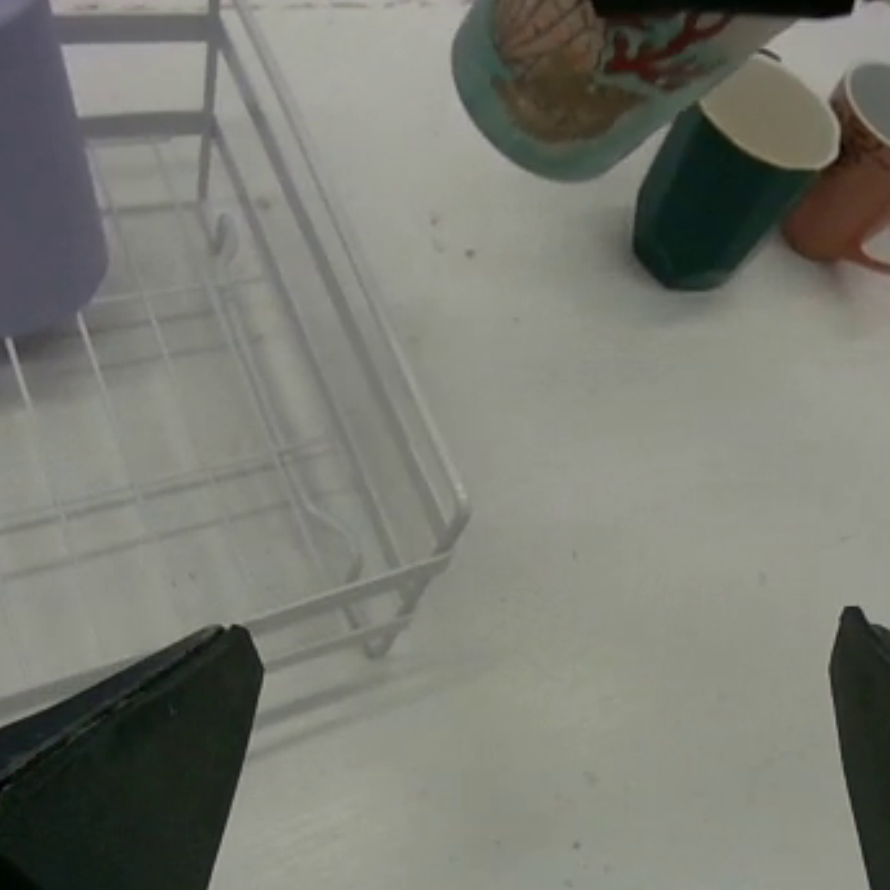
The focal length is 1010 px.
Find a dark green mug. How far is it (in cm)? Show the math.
Position in the image: (741, 156)
Opposite edges: (646, 264), (803, 86)
Apparent size = √((803 - 646)² + (264 - 86)²) = 237 px
Physical size ≈ 12.4 cm
Depth = focal length × physical size / apparent size = 1010 × 12.4 / 237 = 52.8 cm
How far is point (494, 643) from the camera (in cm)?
44.3
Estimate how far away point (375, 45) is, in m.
0.590
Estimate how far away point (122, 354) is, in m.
0.444
